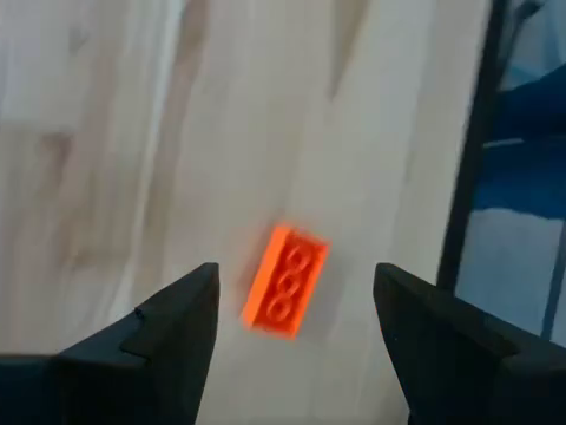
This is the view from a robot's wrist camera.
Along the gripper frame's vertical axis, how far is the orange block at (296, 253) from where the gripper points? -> Down: 1.9 inches.
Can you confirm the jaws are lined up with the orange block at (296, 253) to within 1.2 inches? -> Nope.
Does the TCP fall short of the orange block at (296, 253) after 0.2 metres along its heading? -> Nope.
